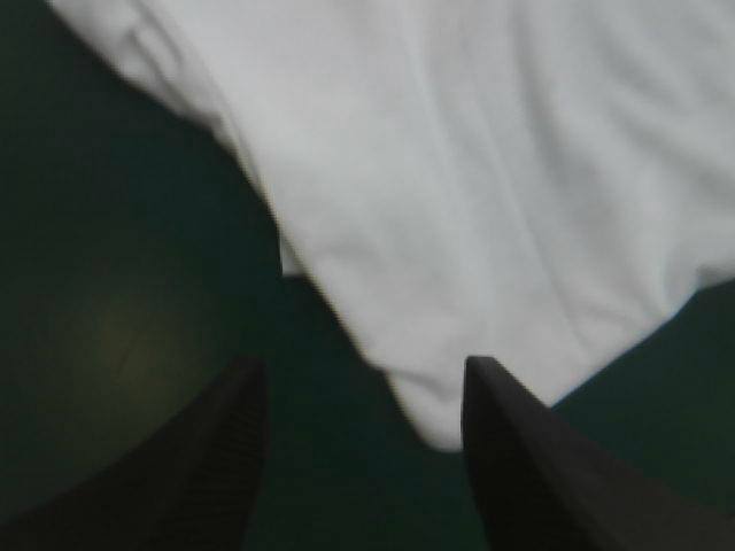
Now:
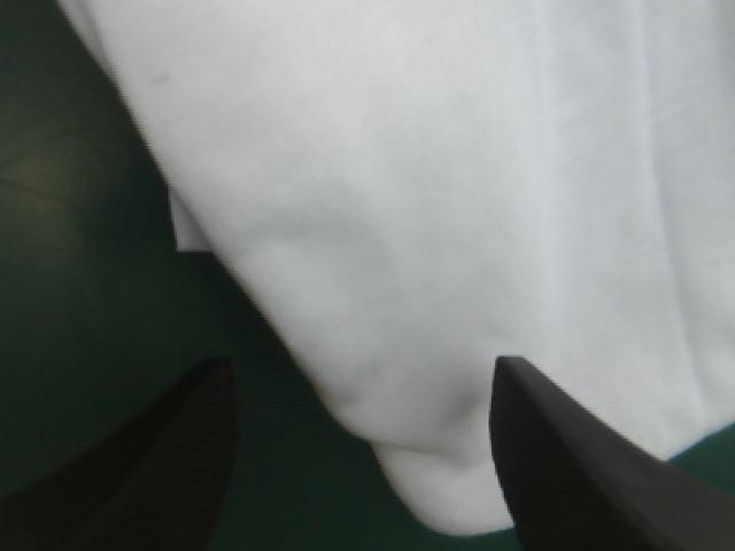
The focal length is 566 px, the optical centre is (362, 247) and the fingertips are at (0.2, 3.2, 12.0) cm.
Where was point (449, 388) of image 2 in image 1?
[427, 340]
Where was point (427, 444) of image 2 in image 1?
[418, 375]
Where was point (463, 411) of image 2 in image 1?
[438, 354]
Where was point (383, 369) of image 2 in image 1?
[387, 326]
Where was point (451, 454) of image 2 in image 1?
[434, 385]
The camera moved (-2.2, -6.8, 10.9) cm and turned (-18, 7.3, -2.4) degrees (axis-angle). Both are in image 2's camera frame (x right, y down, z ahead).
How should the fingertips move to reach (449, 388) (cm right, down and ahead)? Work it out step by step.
In image 1: (427, 340)
Lens distortion: small
With the camera's turn undone = (427, 340) rotated by (18, -7.3, 2.4) degrees = (354, 162)
Disparity in y = 162 - 388 = -226 px
Pixels from centre = 162 - 247 = -85 px
Depth = (focal length * move down - pixels from centre * move ahead) / disparity = (566 * (-6.8) - (-85) * 10.9) / (-226) = (-3848.8 - (-926.5)) / (-226) = -2922.3 / (-226) = 12.9 cm
Right of the camera = (x - centre x) * depth / focal length = (449 - 362) * 12.9 / 566 = 2.0 cm
Down from the camera = (y - centre y) * depth / focal length = (388 - 247) * 12.9 / 566 = 3.2 cm
From the fingertips = (right, down, depth) - fingertips = (2.0, 3.2, 12.9) - (0.2, 3.2, 12.0) = (1.8, 0.0, 0.9) cm
If I closed now, would that point be between the fingertips? maybe
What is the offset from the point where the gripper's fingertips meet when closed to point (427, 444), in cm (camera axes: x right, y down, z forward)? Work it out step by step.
In image 1: (418, 375)
Lens distortion: small
With the camera's turn undone = (418, 375) rotated by (18, -7.3, 2.4) degrees = (343, 195)
Disparity in y = 195 - 444 = -249 px
Pixels from centre = 195 - 247 = -52 px
Depth = (focal length * move down - pixels from centre * move ahead) / disparity = (566 * (-6.8) - (-52) * 10.9) / (-249) = (-3848.8 - (-566.8)) / (-249) = -3282 / (-249) = 13.2 cm
Right of the camera = (x - centre x) * depth / focal length = (427 - 362) * 13.2 / 566 = 1.5 cm
Down from the camera = (y - centre y) * depth / focal length = (444 - 247) * 13.2 / 566 = 4.6 cm
From the fingertips = (right, down, depth) - fingertips = (1.5, 4.6, 13.2) - (0.2, 3.2, 12.0) = (1.3, 1.4, 1.2) cm
If I closed now, would that point be between the fingertips? maybe
